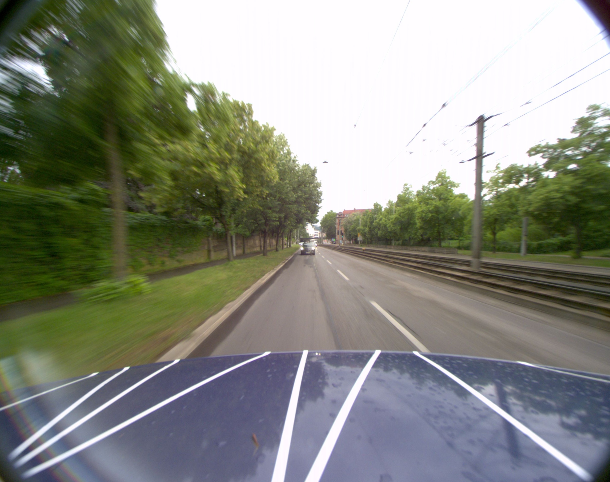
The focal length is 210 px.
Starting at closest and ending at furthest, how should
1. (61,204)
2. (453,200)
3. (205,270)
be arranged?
(61,204) → (205,270) → (453,200)

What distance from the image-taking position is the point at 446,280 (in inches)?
338

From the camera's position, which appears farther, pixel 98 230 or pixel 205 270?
pixel 205 270

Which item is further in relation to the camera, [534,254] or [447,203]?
[447,203]

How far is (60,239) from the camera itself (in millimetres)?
6342

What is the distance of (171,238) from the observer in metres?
11.7

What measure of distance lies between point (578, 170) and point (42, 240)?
3067cm

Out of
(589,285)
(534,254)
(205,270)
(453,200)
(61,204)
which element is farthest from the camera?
(453,200)

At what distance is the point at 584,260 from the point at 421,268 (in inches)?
582

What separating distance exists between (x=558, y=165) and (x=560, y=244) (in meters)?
10.9

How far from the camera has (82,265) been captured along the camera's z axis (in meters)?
6.76

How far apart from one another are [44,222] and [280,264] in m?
10.6

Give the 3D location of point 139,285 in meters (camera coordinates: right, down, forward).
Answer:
(-3.91, 0.99, 5.02)

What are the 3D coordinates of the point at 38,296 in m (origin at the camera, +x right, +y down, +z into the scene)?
(-6.88, 1.36, 5.50)

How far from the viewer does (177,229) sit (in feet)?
39.9

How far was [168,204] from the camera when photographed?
10495mm

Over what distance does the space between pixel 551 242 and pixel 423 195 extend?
1515 centimetres

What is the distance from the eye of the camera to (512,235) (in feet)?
90.4

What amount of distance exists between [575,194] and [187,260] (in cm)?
2685

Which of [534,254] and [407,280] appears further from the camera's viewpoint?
[534,254]

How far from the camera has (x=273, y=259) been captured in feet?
57.5

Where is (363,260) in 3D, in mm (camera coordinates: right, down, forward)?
(4647, 1403, 17476)

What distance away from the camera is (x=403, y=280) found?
881cm
